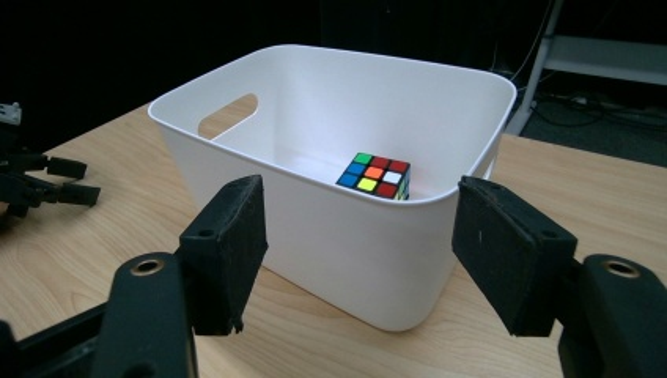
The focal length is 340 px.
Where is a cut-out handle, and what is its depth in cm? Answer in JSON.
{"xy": [239, 109], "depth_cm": 59.4}
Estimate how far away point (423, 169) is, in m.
0.36
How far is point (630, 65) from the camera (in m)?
1.48
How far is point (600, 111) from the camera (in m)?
1.75
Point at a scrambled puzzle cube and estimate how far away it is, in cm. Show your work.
Pixel: (376, 175)
Edges: (346, 169), (408, 182)
Apparent span = sqrt((408 - 346)^2 + (182 - 169)^2) = 63 px
Actual span: about 6.0 cm
Depth = focal length * actual span / apparent span = 340 * 6.0 / 63 = 32.4 cm
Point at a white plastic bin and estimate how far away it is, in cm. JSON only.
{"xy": [359, 246], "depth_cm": 20.2}
